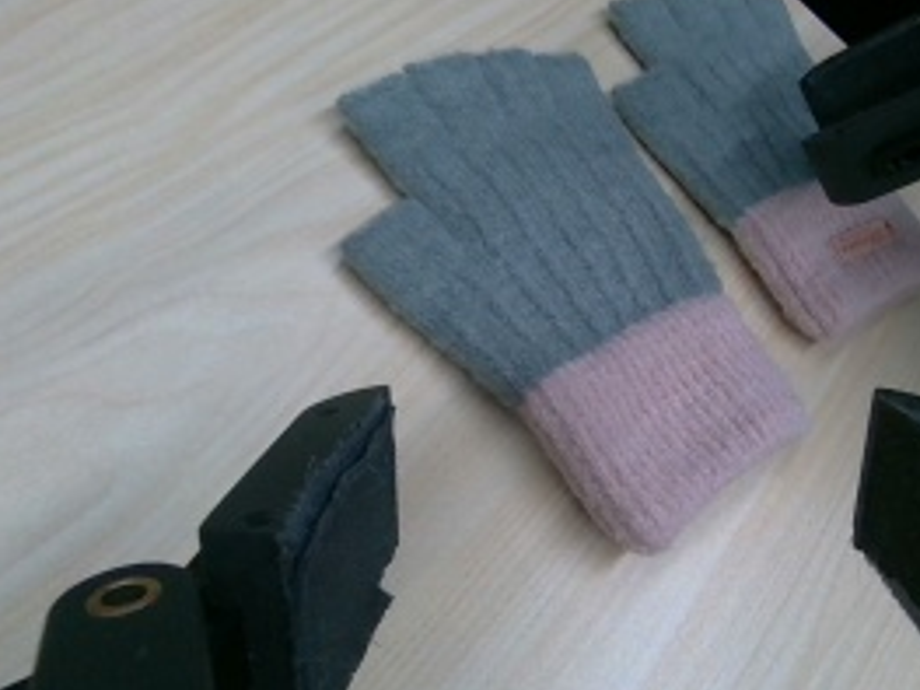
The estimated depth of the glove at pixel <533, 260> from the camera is 21.6 cm.
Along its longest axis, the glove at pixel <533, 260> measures 15.4 cm.
